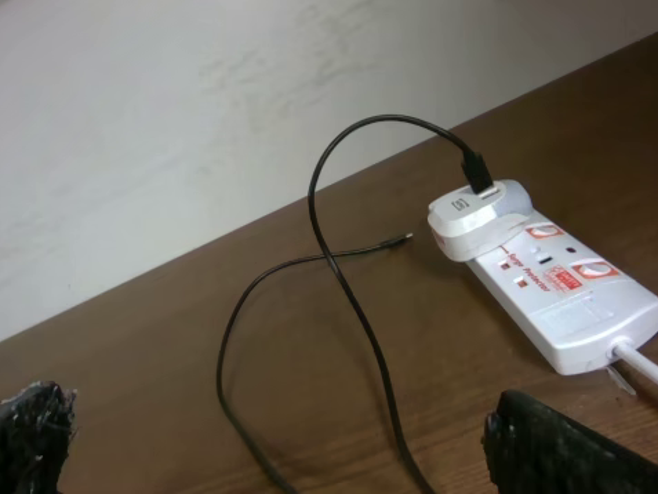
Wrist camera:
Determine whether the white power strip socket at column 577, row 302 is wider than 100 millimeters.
no
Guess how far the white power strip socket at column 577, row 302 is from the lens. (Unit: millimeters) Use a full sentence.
Seen from the camera, the white power strip socket at column 577, row 302 lies at a depth of 260 millimeters.
